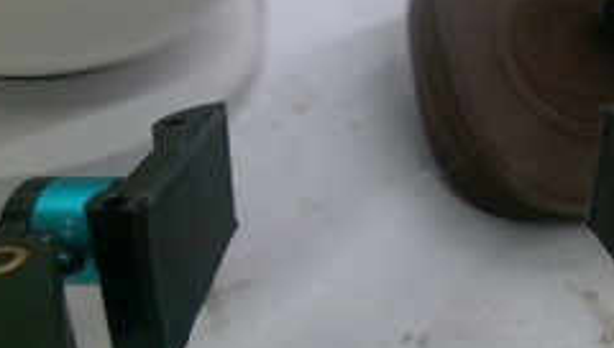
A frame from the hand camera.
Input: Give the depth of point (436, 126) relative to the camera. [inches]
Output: 6.9 inches
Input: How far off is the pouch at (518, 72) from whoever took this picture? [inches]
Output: 6.8 inches
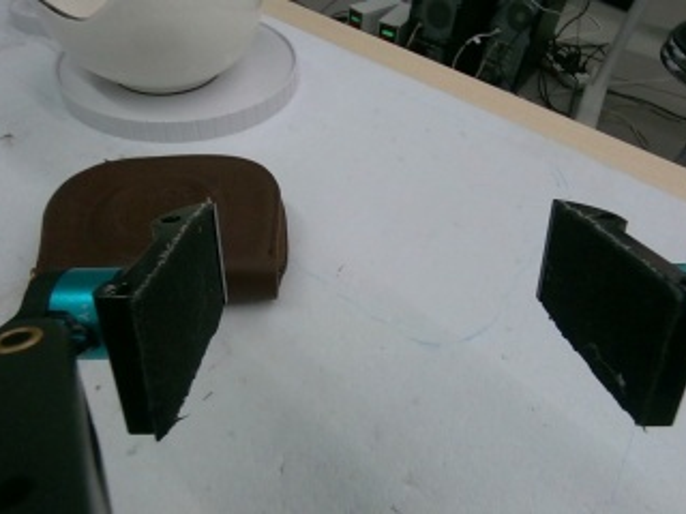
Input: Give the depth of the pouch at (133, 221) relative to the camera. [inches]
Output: 8.2 inches
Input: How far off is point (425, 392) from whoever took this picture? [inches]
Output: 7.7 inches
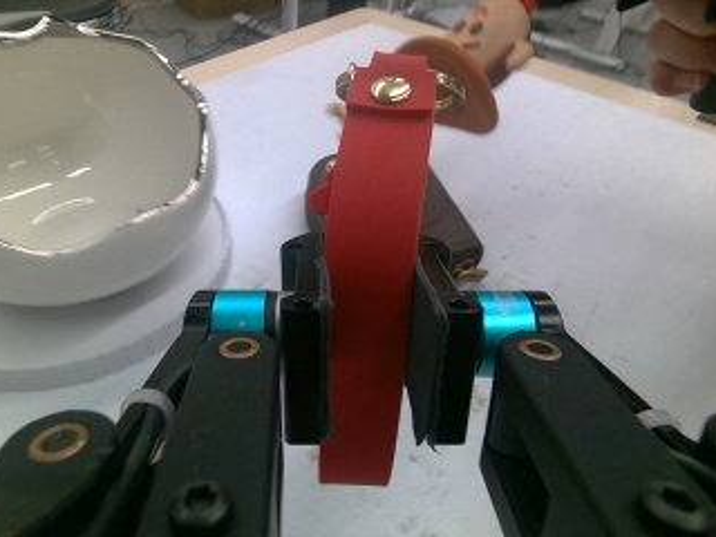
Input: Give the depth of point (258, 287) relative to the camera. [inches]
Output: 10.3 inches
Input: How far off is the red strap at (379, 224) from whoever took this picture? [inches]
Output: 3.3 inches
